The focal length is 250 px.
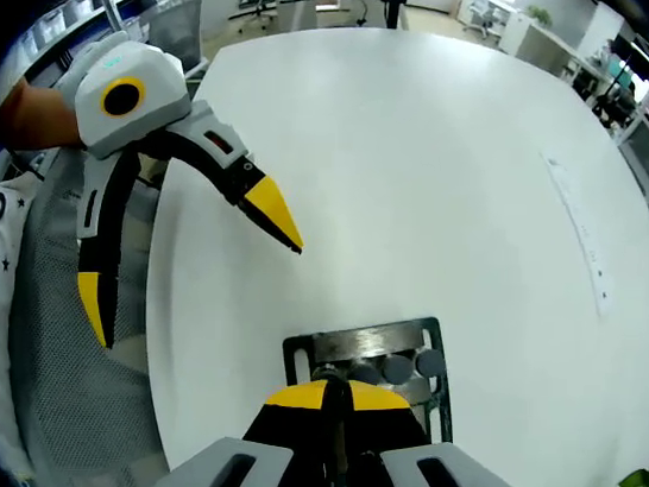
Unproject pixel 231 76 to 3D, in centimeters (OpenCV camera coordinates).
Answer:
(-17.7, -32.1, 38.1)

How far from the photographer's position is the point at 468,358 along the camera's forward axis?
0.623 feet

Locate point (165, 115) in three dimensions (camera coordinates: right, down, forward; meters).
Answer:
(-0.095, -0.078, 0.116)

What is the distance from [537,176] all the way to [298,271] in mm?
367

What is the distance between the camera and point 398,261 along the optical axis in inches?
9.05

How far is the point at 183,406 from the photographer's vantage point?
0.599ft

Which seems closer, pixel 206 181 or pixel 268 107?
pixel 206 181

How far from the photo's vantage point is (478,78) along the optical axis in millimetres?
368

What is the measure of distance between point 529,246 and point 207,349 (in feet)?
1.21

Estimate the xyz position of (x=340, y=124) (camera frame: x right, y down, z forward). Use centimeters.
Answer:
(2.0, -15.6, 30.3)

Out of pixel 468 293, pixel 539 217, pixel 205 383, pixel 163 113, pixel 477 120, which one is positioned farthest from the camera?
pixel 477 120

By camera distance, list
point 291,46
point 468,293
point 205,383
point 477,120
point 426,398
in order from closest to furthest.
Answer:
point 426,398 → point 205,383 → point 468,293 → point 477,120 → point 291,46

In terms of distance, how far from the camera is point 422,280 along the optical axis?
22.1cm

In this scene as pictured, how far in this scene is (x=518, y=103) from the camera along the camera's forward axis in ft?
1.12

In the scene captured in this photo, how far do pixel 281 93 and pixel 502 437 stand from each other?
532 mm

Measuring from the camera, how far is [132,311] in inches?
8.88

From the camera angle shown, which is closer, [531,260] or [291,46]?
[531,260]

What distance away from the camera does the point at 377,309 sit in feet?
0.70

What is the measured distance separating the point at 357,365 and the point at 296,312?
8.6cm

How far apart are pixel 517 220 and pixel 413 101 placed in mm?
226

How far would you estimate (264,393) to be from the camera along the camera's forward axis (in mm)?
189

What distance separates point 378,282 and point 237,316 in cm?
13.4

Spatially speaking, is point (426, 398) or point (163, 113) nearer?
point (163, 113)
